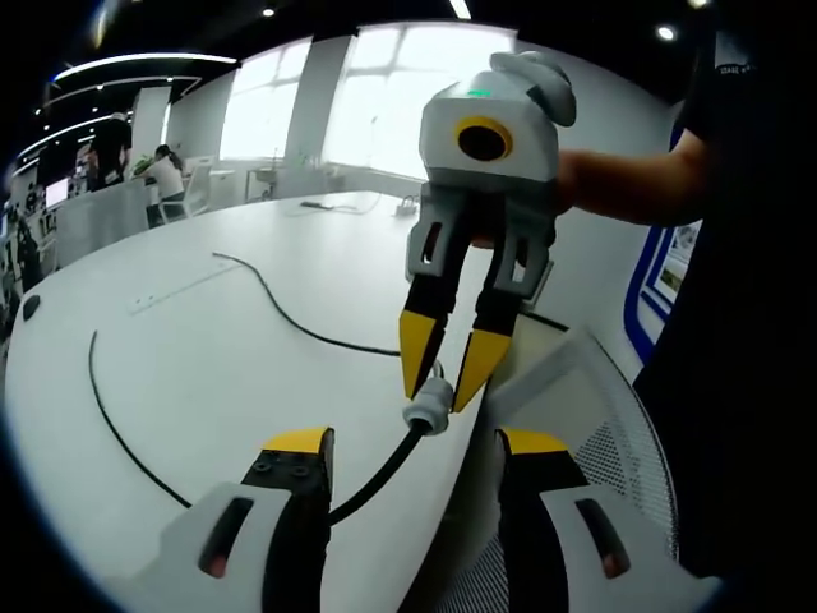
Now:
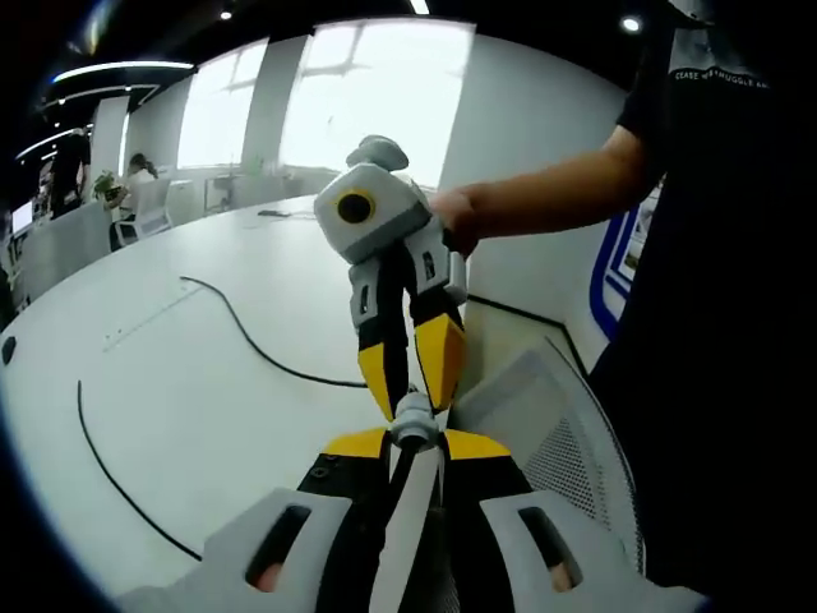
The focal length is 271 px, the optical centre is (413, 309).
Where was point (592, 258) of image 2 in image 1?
[630, 271]
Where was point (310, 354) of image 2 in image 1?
[343, 334]
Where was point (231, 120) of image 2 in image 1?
[275, 115]
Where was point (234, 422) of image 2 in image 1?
[255, 390]
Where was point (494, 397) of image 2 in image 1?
[528, 390]
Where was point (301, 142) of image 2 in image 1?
[345, 140]
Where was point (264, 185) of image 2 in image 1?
[307, 180]
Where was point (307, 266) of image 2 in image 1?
[346, 254]
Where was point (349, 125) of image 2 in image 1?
[393, 126]
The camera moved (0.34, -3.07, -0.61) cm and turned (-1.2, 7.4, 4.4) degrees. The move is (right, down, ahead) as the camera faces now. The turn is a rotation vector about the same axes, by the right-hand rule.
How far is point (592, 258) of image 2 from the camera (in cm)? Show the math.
Same point in image 1: (630, 271)
Lens distortion: too large to triangulate
Depth ≈ 210.8 cm
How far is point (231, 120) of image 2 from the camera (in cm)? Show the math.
Same point in image 1: (275, 115)
Lens distortion: too large to triangulate
Depth ≈ 230.1 cm
